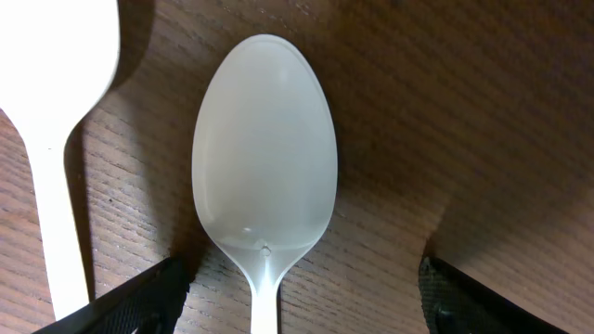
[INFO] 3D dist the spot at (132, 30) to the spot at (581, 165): 5 inches.
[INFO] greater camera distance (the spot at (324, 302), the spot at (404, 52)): The spot at (324, 302).
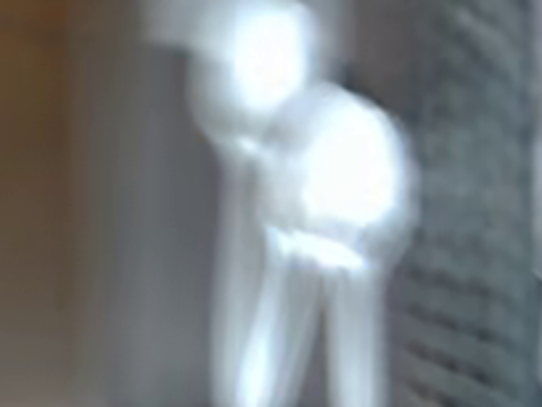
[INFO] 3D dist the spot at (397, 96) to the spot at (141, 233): 4 inches.
